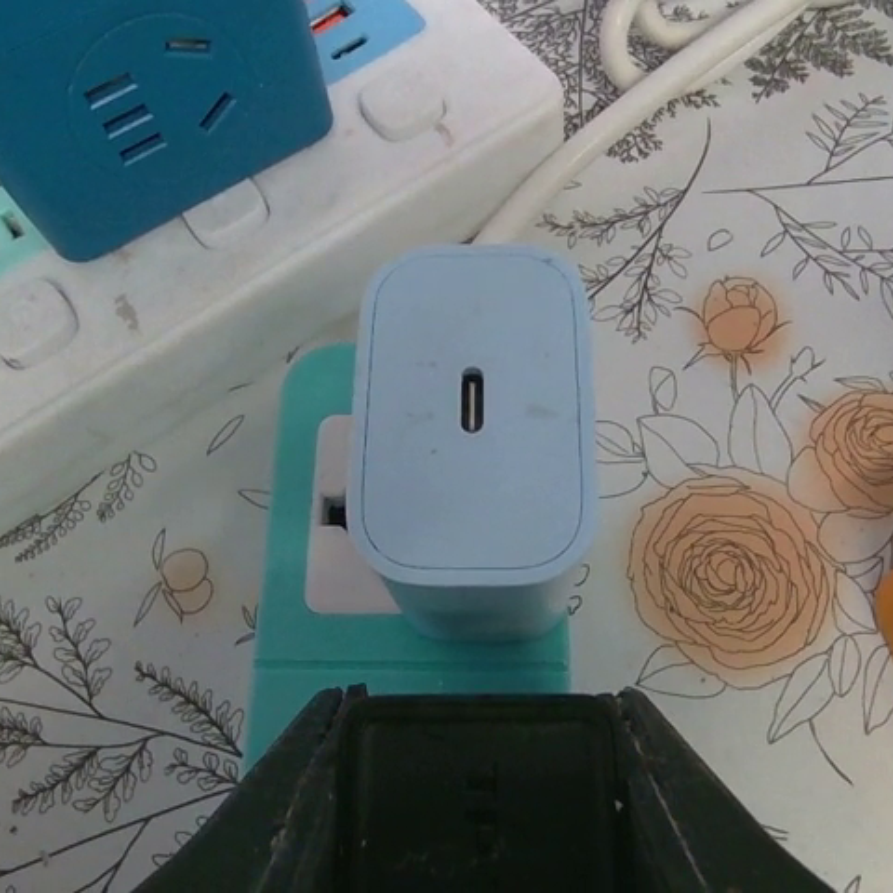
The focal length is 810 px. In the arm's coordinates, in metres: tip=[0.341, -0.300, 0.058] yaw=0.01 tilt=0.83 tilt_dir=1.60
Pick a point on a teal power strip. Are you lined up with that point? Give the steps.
Teal power strip: pixel (319, 650)
Spot straight below the gripper: (478, 735)
Gap right in the picture ≈ -0.025 m
Gap up in the picture ≈ 0.013 m
Picture right, in the arm's axes = (cos(yaw), sin(yaw)) = (cos(0.01), sin(0.01)) = (1.000, 0.010)
Picture up, in the arm's axes = (-sin(yaw), cos(yaw)) = (-0.010, 1.000)
Move = gap right × picture right + gap up × picture up = -0.025 × (1.000, 0.010) + 0.013 × (-0.010, 1.000) = (-0.025, 0.013) m
Goal = tip + move = (0.341, -0.300) + (-0.025, 0.013) = (0.316, -0.287) m
Length of the move = √((-0.025)² + 0.013²) = 0.028 m
Lined up (within 0.02 m)? 0.028 ≥ 0.02, so no
